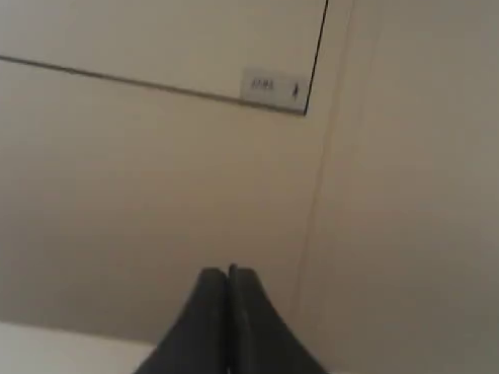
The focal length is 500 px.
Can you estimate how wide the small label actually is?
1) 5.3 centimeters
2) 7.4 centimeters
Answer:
1) 5.3 centimeters
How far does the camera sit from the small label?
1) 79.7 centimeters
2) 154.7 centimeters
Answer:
1) 79.7 centimeters
